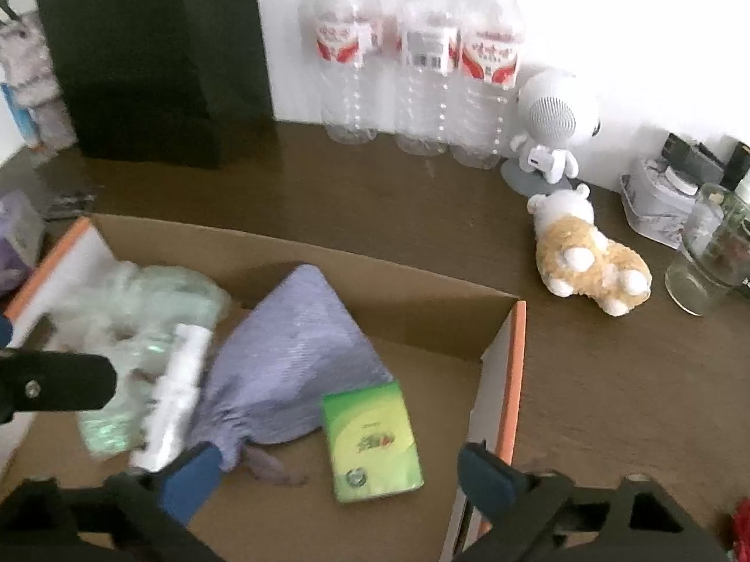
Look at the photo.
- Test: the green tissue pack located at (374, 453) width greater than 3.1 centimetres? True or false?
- true
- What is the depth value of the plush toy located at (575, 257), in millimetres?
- 292 millimetres, roughly.
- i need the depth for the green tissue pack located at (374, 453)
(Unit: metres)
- Approximately 0.24 metres.
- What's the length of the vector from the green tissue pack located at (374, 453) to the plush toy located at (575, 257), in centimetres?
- Looks like 21 centimetres.
